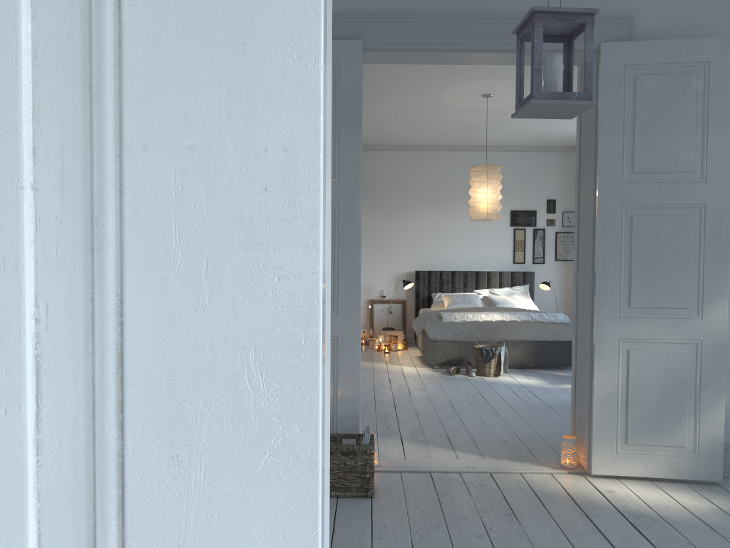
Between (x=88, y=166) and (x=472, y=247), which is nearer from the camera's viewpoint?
(x=88, y=166)

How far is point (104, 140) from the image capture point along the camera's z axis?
386 millimetres

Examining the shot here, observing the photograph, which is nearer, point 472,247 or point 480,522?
point 480,522

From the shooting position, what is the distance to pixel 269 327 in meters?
0.39

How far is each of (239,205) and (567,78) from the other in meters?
2.01

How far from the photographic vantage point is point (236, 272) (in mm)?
388

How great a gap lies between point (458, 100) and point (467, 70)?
0.99 meters

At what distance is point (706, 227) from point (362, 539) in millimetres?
2354

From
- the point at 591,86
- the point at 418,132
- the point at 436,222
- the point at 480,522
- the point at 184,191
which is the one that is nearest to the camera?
the point at 184,191

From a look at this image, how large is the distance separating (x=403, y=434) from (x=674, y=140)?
2439 mm

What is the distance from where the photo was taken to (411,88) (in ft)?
19.8

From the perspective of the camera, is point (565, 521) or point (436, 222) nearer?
point (565, 521)

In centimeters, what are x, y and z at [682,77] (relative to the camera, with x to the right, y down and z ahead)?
(166, -109, 331)

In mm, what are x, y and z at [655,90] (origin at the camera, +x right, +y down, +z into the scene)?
(1531, -1029, 3332)

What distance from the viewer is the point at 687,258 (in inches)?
131

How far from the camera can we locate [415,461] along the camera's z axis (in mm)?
3695

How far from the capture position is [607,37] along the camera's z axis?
11.2 ft

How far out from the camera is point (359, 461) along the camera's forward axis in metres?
3.14

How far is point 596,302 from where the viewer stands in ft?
11.2

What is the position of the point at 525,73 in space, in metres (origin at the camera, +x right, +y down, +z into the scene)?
(0.57, -0.74, 2.22)

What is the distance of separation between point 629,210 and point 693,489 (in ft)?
4.91

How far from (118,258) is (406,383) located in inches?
230

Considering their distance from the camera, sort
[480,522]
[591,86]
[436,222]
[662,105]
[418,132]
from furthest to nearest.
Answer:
[436,222] → [418,132] → [662,105] → [480,522] → [591,86]
